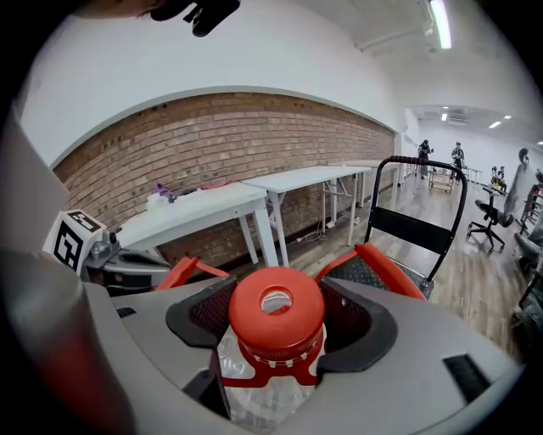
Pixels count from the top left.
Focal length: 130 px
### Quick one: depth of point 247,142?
35.4 inches

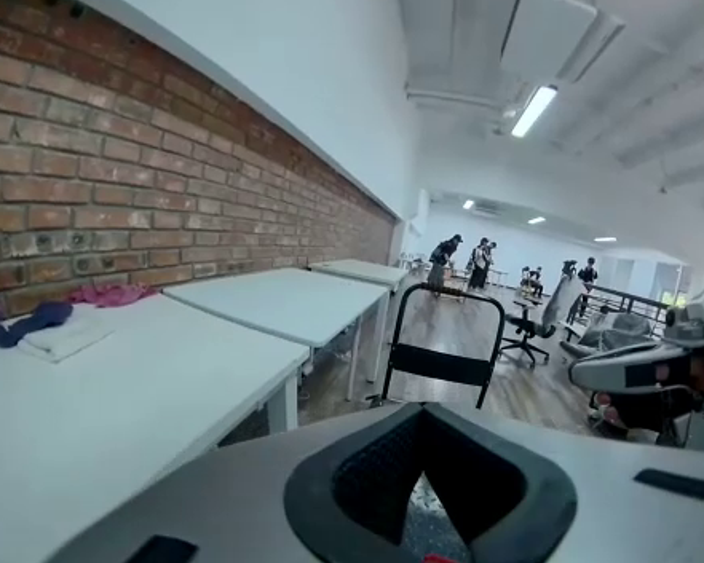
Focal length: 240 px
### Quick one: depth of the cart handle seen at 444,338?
101.6 inches

